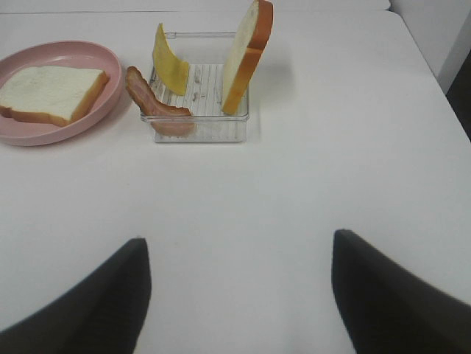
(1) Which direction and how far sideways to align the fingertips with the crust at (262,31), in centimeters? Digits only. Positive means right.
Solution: 3.5
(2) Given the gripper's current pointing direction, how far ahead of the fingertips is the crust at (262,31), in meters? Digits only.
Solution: 0.319
